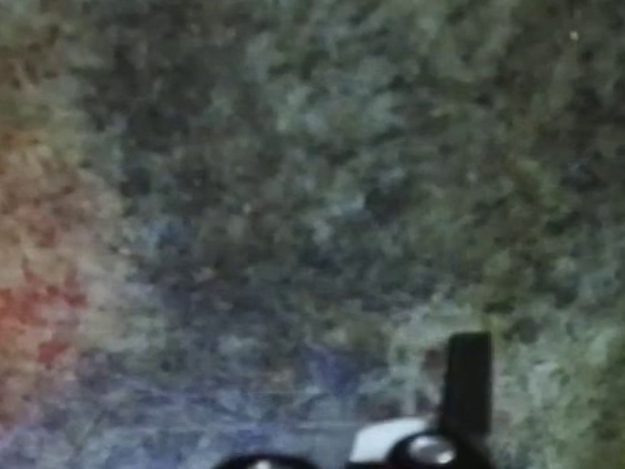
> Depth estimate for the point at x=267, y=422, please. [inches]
7.1 inches
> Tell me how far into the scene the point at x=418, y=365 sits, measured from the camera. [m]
0.172 metres
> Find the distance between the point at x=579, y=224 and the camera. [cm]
16.0 centimetres
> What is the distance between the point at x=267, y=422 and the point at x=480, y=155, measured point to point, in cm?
6.2 centimetres
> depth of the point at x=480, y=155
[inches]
6.2 inches
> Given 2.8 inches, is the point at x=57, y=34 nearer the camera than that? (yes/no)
No
